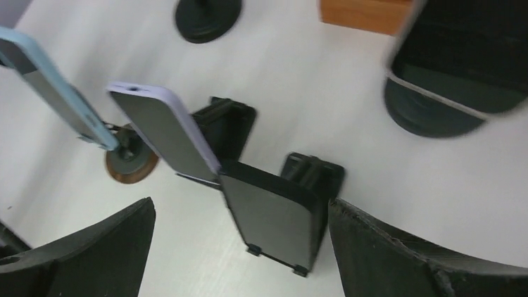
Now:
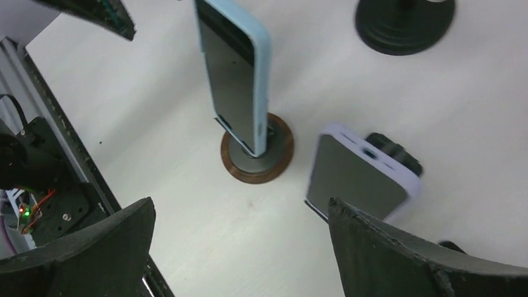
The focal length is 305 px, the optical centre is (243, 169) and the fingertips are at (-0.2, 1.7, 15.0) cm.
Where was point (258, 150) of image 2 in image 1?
[107, 142]
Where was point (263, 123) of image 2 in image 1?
[89, 114]
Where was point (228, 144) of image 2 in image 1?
[110, 160]
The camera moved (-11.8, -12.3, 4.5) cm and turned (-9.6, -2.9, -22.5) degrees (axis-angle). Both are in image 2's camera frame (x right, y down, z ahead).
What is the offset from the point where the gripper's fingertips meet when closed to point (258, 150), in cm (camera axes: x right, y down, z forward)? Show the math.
Match in image 1: (107, 142)
Lens distortion: small
Corrected for the turn = (107, 142) rotated by (9.6, 2.9, 22.5) degrees = (150, 43)
Disparity in x = 150 - 258 = -108 px
Pixels from centre = 150 - 243 = -93 px
Depth = (focal length * move right - pixels from centre * move ahead) / disparity = (305 * (-11.8) - (-93) * 4.5) / (-108) = (-3599 - (-418.5)) / (-108) = -3180.5 / (-108) = 29.4 cm
Right of the camera = (x - centre x) * depth / focal length = (258 - 243) * 29.4 / 305 = 1.4 cm
Down from the camera = (y - centre y) * depth / focal length = (150 - 169) * 29.4 / 305 = -1.8 cm
From the fingertips = (right, down, depth) - fingertips = (1.4, -1.8, 29.4) - (-0.2, 1.7, 15.0) = (1.6, -3.5, 14.4) cm
Is that point where the fingertips would close? no
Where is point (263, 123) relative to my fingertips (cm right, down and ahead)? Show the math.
Match in image 1: (89, 114)
Lens distortion: small
Corrected for the turn = (89, 114) rotated by (9.6, 2.9, 22.5) degrees = (143, 7)
Disparity in x = 143 - 263 = -120 px
Pixels from centre = 143 - 243 = -100 px
Depth = (focal length * move right - pixels from centre * move ahead) / disparity = (305 * (-11.8) - (-100) * 4.5) / (-120) = (-3599 - (-450)) / (-120) = -3149 / (-120) = 26.2 cm
Right of the camera = (x - centre x) * depth / focal length = (263 - 243) * 26.2 / 305 = 1.7 cm
Down from the camera = (y - centre y) * depth / focal length = (123 - 169) * 26.2 / 305 = -4.0 cm
From the fingertips = (right, down, depth) - fingertips = (1.7, -4.0, 26.2) - (-0.2, 1.7, 15.0) = (1.9, -5.7, 11.2) cm
Is that point where the fingertips would close? no
